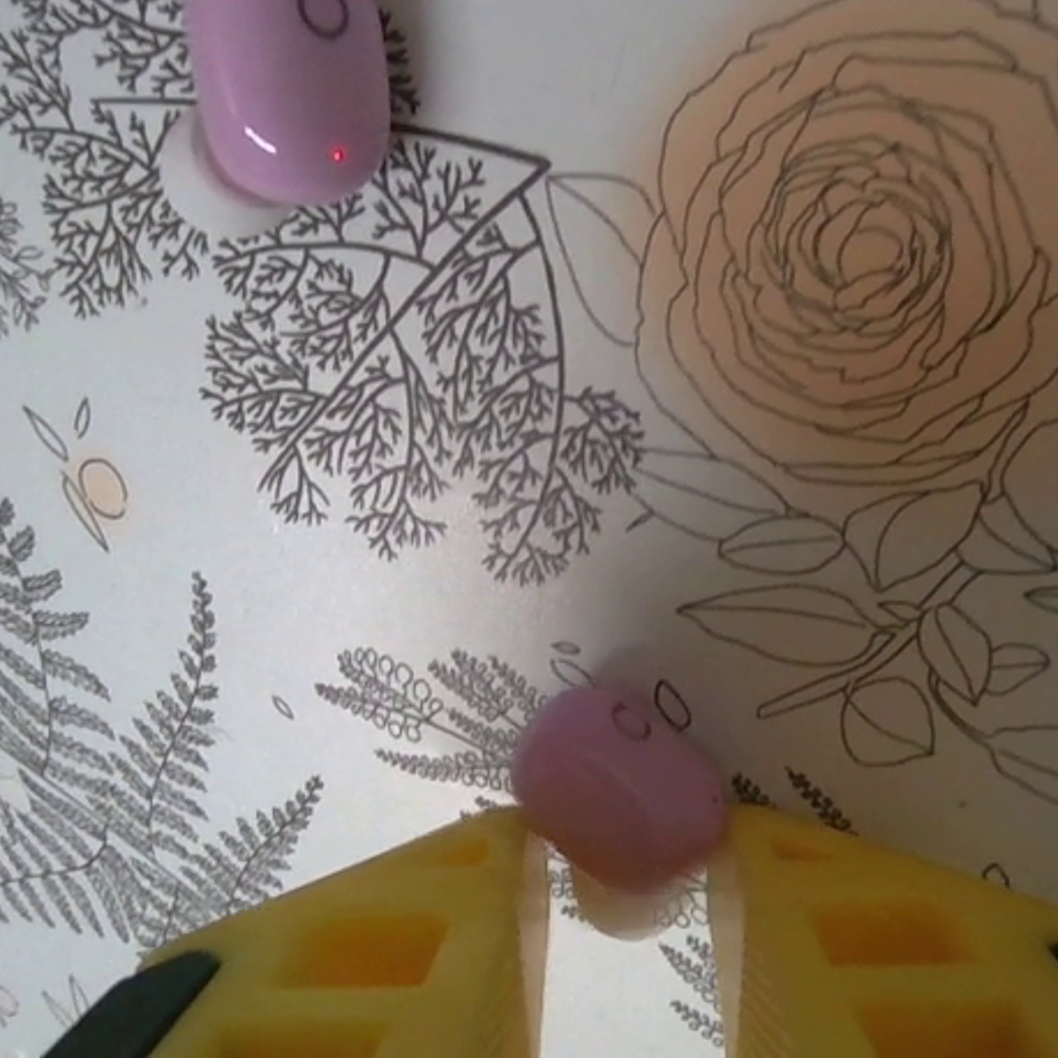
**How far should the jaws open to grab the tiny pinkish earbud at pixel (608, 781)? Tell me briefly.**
Measured across, the tiny pinkish earbud at pixel (608, 781) comes to 21 mm.

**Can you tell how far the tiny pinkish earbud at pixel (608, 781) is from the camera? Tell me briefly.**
The z-distance from the camera to the tiny pinkish earbud at pixel (608, 781) is 84 mm.

